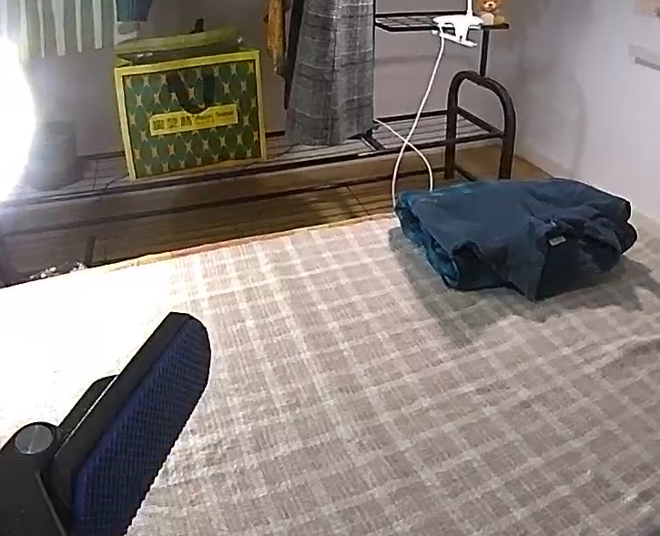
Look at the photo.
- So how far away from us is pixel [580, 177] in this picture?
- 166.9 cm
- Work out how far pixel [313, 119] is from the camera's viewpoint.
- 114.4 cm
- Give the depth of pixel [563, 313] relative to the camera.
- 67.5 cm
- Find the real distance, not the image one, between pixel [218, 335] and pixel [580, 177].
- 142.3 cm
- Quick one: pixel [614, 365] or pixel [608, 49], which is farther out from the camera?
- pixel [608, 49]
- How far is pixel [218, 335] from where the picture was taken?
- 66.7 cm
